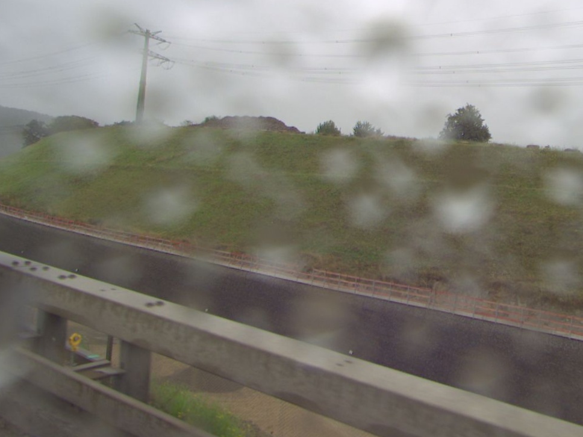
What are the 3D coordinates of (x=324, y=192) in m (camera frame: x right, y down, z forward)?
(4.02, -3.05, 71.55)

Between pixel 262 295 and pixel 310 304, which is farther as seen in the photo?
pixel 262 295

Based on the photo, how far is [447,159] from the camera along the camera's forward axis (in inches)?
2801

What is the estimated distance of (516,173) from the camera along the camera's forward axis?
62405 mm

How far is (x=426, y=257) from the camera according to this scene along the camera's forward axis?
5162 centimetres

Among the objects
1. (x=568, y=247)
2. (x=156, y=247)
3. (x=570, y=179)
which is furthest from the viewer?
(x=156, y=247)

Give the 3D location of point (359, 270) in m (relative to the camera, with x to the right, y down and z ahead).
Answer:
(6.16, 4.53, 53.57)

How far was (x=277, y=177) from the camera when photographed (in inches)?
3198

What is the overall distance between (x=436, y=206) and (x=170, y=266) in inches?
1190

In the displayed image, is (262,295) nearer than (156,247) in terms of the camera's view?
Yes

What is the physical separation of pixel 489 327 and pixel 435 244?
13250 mm

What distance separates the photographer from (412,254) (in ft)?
174

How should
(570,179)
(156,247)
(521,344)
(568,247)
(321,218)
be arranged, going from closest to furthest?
(521,344) < (568,247) < (570,179) < (321,218) < (156,247)

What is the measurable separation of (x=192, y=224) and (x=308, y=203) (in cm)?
1591

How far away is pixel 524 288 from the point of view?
1710 inches

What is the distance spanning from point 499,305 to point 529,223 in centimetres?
1017

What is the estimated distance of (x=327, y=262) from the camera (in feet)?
187

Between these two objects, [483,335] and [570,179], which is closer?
[483,335]

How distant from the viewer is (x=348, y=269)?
54667 millimetres

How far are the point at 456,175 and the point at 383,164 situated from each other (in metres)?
12.2

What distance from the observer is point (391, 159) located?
77047 millimetres

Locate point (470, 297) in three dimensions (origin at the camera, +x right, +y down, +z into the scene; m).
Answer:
(12.91, 5.51, 41.77)

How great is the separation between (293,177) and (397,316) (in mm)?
35687
